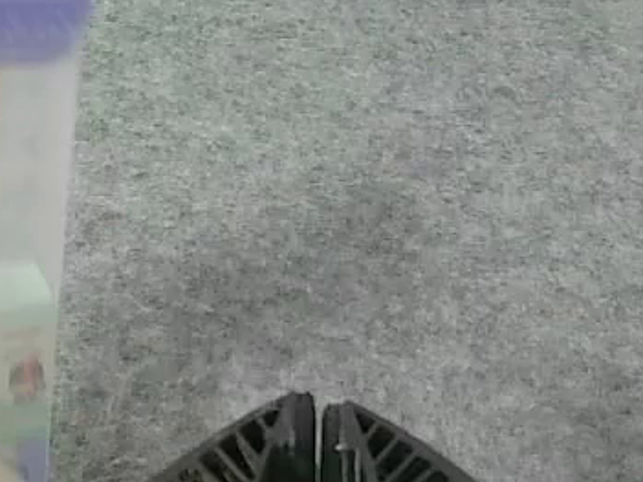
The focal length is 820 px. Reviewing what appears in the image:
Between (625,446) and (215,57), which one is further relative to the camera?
(215,57)

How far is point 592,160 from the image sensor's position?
39.6 cm

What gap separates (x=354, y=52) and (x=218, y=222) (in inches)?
4.83

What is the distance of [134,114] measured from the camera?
15.70 inches

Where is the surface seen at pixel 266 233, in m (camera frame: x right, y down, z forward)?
(-0.024, -0.003, 0.366)

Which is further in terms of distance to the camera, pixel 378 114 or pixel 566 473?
pixel 378 114

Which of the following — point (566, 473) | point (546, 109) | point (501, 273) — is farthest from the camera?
point (546, 109)

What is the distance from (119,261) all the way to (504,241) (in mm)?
168

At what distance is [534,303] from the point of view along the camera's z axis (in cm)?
35.3

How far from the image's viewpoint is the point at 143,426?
31.8 cm

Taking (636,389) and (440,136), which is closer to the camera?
(636,389)

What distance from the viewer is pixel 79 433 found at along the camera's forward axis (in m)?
0.316

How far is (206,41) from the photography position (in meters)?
0.426

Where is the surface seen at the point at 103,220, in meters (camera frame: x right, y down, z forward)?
(-0.094, -0.008, 0.367)

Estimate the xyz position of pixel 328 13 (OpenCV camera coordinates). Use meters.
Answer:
(0.004, -0.119, 0.441)

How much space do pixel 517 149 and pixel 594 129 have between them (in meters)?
0.043

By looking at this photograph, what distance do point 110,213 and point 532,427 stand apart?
201 mm

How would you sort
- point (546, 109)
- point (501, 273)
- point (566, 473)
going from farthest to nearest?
point (546, 109), point (501, 273), point (566, 473)

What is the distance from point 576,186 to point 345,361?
0.474 ft

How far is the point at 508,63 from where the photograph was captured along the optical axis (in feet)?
1.403

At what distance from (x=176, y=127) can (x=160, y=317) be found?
100 millimetres

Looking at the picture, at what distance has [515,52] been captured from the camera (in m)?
0.432

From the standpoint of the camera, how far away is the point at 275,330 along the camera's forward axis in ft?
1.121
